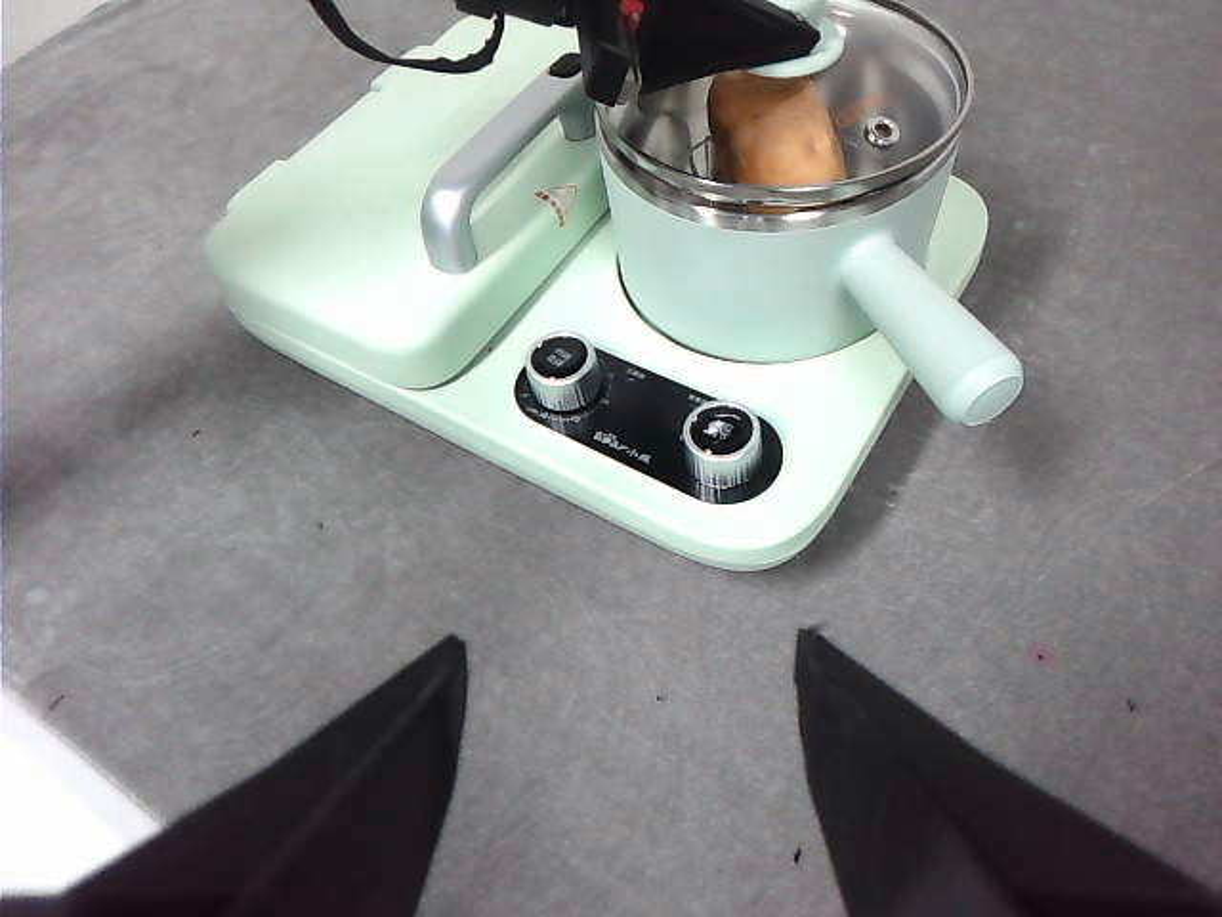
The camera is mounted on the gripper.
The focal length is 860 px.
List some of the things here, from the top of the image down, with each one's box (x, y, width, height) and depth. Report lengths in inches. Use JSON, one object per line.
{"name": "light green cooking pot", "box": [598, 0, 425, 426], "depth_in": 13.8}
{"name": "light green electric cooker", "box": [206, 0, 816, 569], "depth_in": 17.3}
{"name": "brown potato", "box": [708, 71, 138, 114], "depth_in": 14.3}

